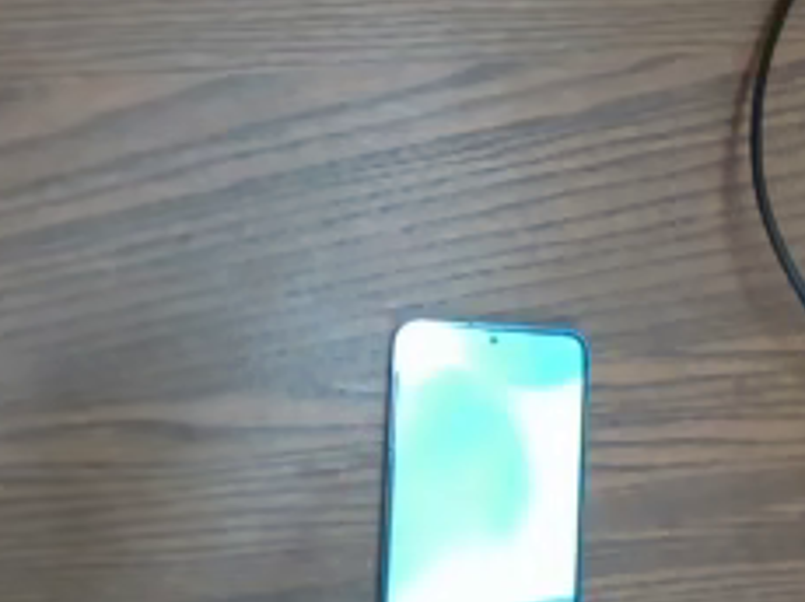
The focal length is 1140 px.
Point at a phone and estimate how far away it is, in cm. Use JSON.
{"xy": [488, 379], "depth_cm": 43.2}
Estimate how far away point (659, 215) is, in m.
0.461
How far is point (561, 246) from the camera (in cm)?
45.1
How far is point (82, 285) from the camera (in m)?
0.412
